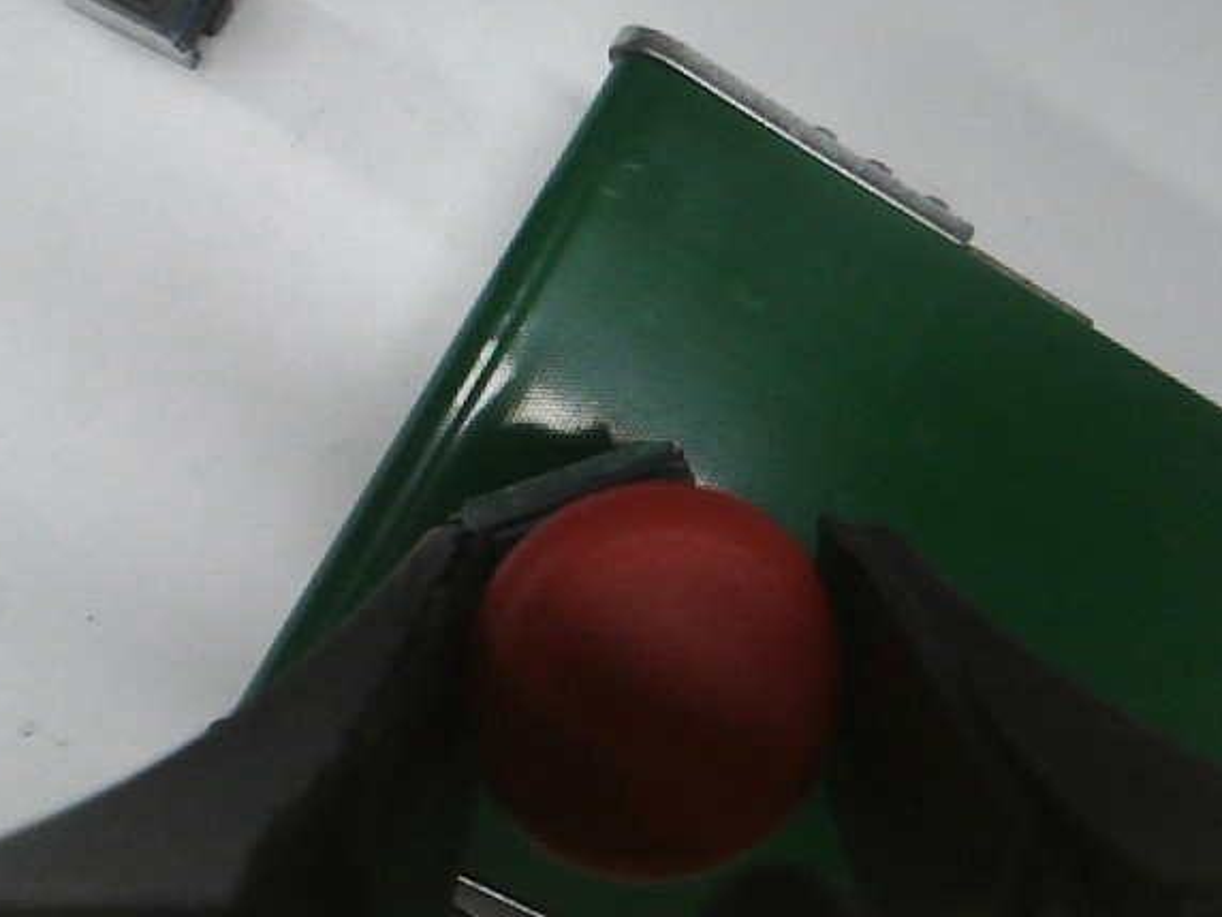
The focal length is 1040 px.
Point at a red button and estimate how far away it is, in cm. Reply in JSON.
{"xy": [656, 678], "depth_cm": 10.2}
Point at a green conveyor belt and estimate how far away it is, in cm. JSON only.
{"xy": [887, 405], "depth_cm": 20.9}
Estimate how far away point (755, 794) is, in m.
0.102
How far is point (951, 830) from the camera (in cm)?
8.3
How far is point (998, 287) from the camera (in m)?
0.214
